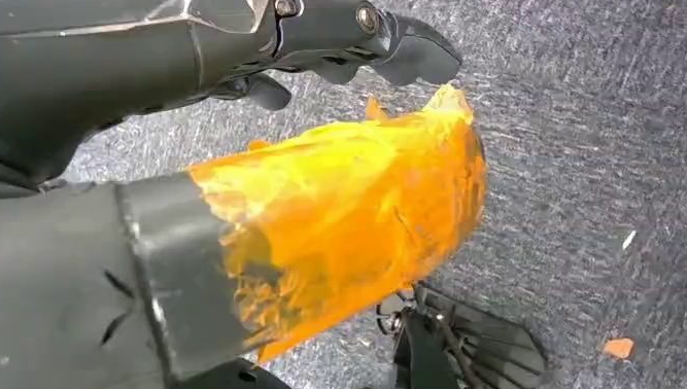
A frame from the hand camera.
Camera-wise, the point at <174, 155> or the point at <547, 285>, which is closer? the point at <547, 285>
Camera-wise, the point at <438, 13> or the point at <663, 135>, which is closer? the point at <663, 135>
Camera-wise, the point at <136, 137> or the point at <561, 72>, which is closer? the point at <561, 72>
